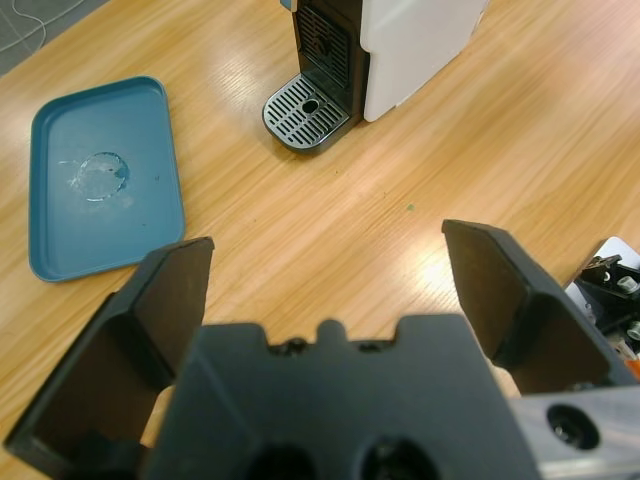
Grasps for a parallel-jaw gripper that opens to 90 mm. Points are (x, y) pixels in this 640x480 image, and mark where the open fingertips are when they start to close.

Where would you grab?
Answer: [[26, 195], [49, 188]]

